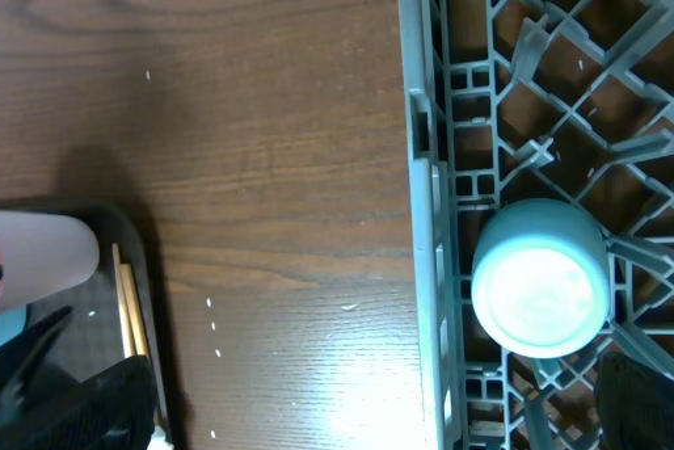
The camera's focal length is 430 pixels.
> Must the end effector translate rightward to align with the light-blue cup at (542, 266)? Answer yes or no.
Yes
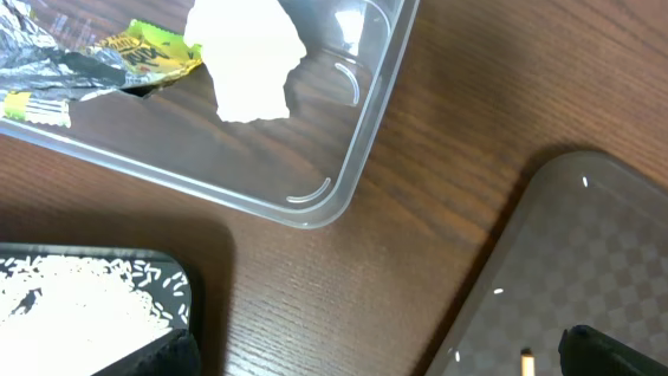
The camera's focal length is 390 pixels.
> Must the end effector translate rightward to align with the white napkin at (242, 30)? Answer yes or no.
No
